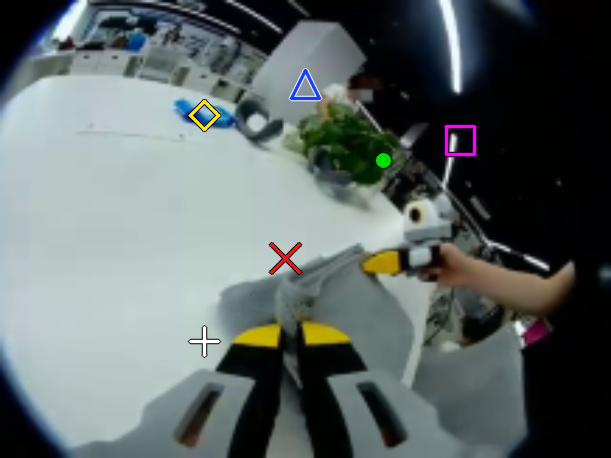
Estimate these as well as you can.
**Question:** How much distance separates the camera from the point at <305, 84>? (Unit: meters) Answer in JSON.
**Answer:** {"result_m": 2.686}

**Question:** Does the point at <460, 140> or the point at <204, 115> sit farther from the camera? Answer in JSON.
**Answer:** {"result": "point at <460, 140>"}

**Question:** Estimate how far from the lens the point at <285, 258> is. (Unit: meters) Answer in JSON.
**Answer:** {"result_m": 0.261}

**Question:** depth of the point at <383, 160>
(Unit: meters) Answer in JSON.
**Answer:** {"result_m": 0.649}

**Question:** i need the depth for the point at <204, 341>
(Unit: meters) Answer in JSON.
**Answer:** {"result_m": 0.127}

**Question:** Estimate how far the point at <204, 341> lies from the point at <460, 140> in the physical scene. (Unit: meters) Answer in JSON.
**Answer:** {"result_m": 4.818}

